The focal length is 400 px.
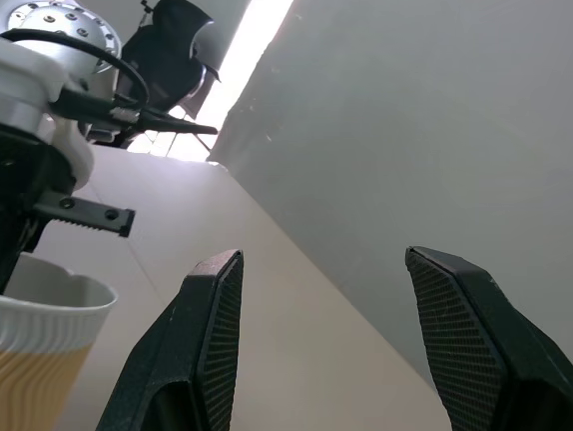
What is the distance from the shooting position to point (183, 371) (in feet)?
0.20

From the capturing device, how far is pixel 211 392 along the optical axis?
6.5 cm

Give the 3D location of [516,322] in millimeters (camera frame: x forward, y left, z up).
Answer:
(67, -39, -18)

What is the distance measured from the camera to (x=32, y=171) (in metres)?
0.18

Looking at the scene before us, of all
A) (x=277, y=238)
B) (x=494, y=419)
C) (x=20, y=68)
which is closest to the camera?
(x=494, y=419)

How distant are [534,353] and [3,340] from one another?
0.19 meters

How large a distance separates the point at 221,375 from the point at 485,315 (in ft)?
0.16

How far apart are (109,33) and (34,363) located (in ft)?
0.66

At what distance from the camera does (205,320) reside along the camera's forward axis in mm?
69

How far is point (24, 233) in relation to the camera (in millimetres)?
191

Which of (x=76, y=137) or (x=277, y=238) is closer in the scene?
(x=76, y=137)

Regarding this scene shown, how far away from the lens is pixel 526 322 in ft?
0.22

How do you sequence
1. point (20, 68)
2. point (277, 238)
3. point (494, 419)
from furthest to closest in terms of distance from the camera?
point (277, 238)
point (20, 68)
point (494, 419)

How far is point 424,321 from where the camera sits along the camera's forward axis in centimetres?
9.3

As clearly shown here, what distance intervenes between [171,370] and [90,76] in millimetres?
211

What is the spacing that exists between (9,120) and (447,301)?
0.18 meters

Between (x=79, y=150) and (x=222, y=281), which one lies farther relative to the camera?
(x=79, y=150)

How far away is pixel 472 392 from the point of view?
0.07 metres

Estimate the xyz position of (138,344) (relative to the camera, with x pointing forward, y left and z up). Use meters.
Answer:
(0.067, 0.025, -0.022)

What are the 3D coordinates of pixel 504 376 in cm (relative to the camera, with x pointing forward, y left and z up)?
(6.1, -3.4, -2.5)

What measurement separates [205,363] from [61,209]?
0.17 meters

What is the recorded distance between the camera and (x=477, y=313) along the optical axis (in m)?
0.07

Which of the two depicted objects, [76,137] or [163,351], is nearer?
[163,351]
